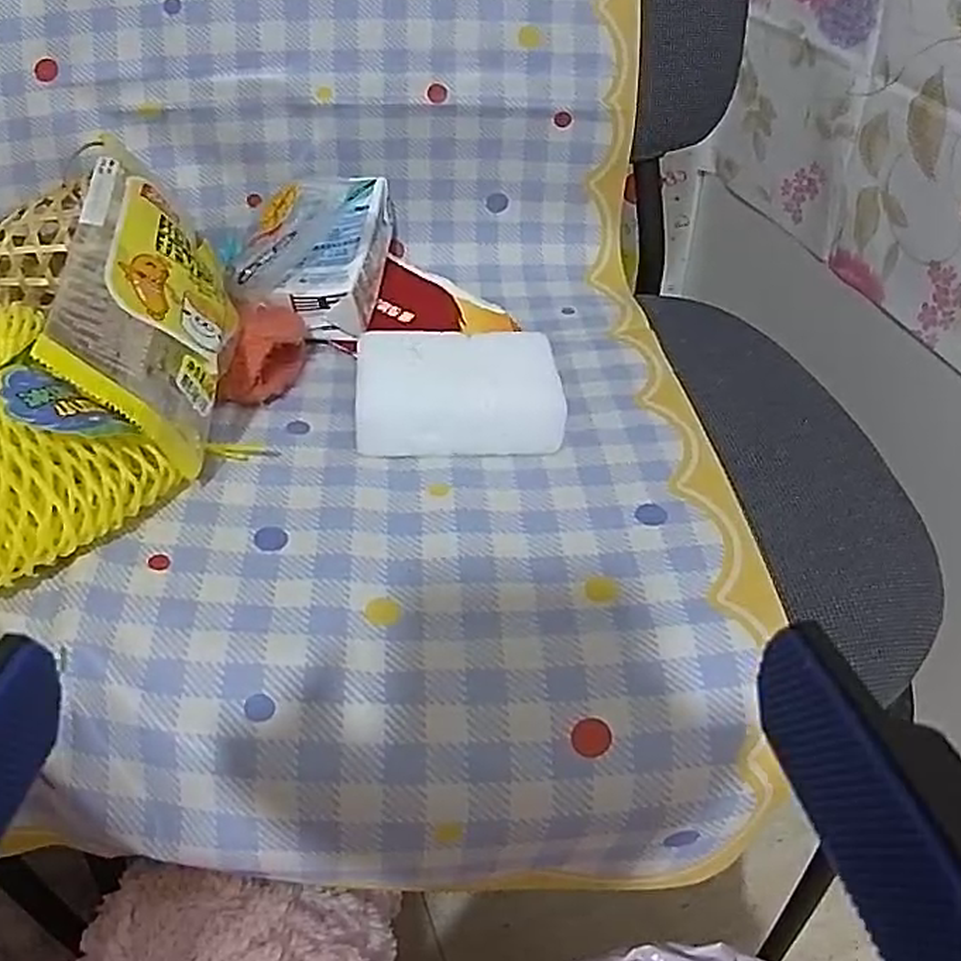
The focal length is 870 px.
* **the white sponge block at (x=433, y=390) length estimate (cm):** 10
